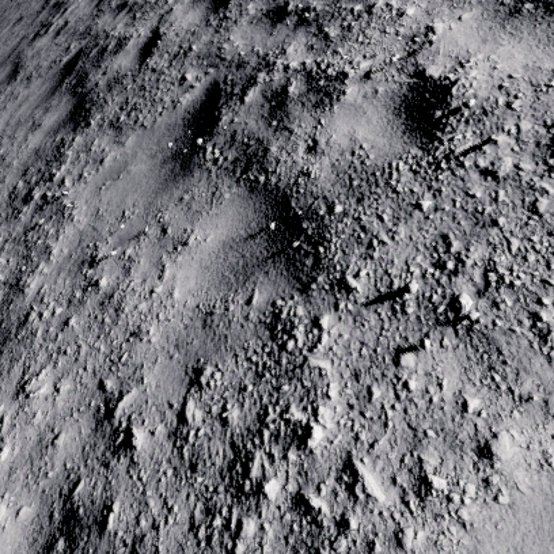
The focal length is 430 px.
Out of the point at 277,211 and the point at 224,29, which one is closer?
the point at 277,211

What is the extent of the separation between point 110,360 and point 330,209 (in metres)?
1.67

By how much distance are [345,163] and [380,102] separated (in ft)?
1.75

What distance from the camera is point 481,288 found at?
190 cm

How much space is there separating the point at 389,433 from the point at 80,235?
307 centimetres

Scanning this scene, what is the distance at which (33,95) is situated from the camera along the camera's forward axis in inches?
269

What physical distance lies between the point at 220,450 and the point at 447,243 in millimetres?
1497

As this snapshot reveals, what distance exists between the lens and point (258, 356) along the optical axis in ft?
7.51

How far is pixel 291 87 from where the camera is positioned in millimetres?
3432

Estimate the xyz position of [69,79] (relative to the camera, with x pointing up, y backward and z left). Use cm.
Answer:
(278, -634, 289)

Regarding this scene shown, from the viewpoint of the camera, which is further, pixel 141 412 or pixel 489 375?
pixel 141 412

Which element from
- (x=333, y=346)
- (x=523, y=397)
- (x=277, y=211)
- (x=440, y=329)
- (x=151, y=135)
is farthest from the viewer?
(x=151, y=135)

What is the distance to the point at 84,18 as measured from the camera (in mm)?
7875

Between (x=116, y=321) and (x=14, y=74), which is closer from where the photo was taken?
(x=116, y=321)

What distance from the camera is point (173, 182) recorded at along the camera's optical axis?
3521mm

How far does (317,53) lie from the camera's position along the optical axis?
3.51 m

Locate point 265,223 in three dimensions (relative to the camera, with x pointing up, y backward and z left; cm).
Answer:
(34, -278, 6)

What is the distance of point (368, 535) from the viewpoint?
1633 mm

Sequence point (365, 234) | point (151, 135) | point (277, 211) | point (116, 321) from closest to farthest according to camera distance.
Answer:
point (365, 234), point (277, 211), point (116, 321), point (151, 135)

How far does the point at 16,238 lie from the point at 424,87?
154 inches

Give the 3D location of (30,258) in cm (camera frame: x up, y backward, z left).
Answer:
(16, -401, 216)

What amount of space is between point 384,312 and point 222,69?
10.3 ft

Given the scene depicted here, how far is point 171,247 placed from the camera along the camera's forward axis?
10.2 ft
